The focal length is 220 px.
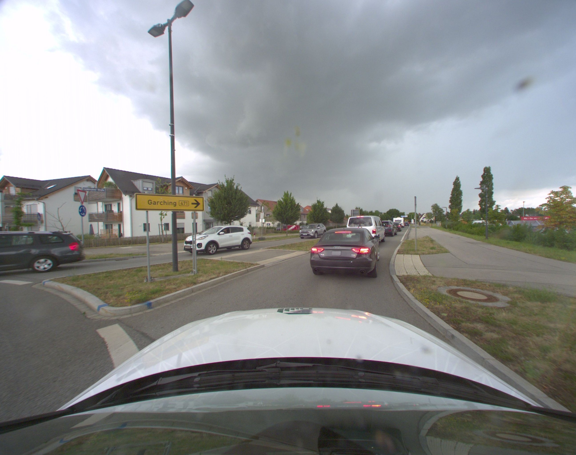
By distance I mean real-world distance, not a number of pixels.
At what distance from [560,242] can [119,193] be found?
42.3 metres

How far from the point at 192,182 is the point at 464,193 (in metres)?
75.8

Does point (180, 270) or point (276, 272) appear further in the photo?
point (180, 270)

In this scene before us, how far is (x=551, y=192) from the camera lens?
720 inches

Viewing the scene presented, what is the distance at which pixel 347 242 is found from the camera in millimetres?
5489

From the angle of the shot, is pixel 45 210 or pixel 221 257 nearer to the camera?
pixel 221 257

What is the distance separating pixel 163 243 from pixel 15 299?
68.2ft

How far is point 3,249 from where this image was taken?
7.43m

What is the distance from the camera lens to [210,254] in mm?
12034

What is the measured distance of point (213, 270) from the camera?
23.7ft

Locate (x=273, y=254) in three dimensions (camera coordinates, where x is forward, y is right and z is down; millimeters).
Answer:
(11125, -980, 1466)

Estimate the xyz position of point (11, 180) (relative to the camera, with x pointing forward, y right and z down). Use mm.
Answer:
(31009, -40398, -6563)

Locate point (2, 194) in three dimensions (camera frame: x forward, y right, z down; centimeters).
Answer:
(2921, -3921, -423)

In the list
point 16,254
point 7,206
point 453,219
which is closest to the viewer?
point 16,254

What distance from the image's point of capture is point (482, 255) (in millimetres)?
8707

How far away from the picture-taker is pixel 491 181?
2462 inches

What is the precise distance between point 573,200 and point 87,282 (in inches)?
1185

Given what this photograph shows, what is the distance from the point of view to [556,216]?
56.1ft

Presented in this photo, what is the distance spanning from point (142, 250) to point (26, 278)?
10793 mm

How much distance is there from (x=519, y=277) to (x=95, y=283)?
35.7 feet

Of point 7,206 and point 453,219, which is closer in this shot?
point 7,206

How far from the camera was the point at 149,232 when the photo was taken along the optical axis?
97.6 ft

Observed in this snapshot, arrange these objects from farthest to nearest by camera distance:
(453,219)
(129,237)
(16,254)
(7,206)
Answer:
1. (453,219)
2. (7,206)
3. (129,237)
4. (16,254)
